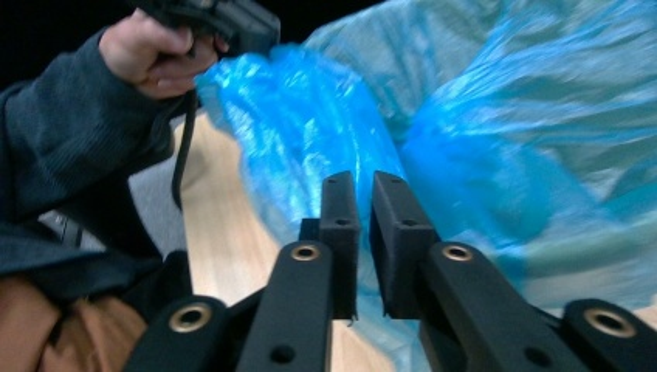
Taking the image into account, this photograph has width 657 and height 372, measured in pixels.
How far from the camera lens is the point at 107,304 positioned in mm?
370

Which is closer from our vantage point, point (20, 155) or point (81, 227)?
point (20, 155)

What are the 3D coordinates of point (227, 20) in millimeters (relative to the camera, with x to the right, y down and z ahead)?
(-61, -100, 203)

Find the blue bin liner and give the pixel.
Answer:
(526, 117)

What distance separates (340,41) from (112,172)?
318mm

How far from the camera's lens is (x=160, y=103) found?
327 mm

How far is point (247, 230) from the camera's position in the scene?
0.392 metres

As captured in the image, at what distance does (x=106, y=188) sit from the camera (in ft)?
1.458

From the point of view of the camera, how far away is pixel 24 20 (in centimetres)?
49.6

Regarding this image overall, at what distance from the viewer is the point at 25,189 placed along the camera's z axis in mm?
363

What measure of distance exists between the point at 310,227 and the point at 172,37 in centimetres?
21.4

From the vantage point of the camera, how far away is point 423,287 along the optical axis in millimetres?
71

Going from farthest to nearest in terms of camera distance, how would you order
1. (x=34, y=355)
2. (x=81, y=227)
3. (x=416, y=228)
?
(x=81, y=227) > (x=34, y=355) > (x=416, y=228)

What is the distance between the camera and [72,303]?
36.7 centimetres

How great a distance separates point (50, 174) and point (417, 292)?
0.423 metres

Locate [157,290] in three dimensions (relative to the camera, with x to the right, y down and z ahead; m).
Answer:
(-0.187, 0.115, 0.368)

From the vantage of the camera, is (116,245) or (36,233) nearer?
(36,233)

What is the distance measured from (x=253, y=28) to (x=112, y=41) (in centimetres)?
15.2
